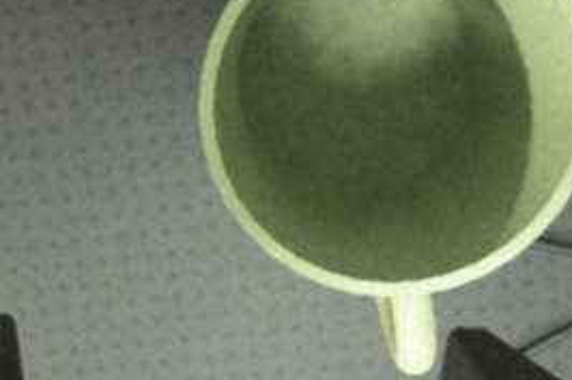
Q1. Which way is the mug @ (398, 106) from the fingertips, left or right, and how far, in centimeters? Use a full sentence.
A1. The TCP must translate sideways to align with the mug @ (398, 106), by 5.3 cm to the right.

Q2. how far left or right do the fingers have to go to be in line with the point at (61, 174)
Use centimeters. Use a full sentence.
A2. The TCP must translate sideways to align with the point at (61, 174), by 6.4 cm to the left.

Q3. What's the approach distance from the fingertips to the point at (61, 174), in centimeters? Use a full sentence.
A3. For the fingertips to be even with the point at (61, 174), the arm must advance 12.7 cm.

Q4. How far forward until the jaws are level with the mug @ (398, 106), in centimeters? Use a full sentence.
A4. The forward distance from the fingertips along the gripper's axis to the mug @ (398, 106) is 12.5 cm.

